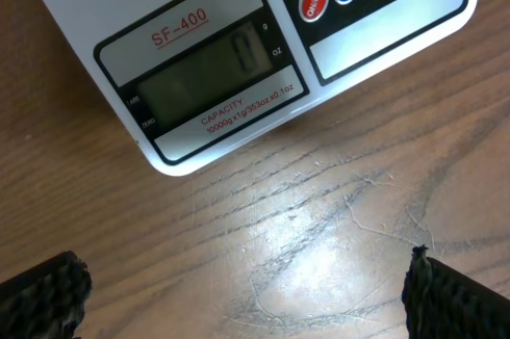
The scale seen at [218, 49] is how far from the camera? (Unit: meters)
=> I'd say 0.132 meters.
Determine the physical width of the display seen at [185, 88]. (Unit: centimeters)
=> About 2.1 centimeters.
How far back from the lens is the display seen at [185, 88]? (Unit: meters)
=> It's about 0.136 meters away.
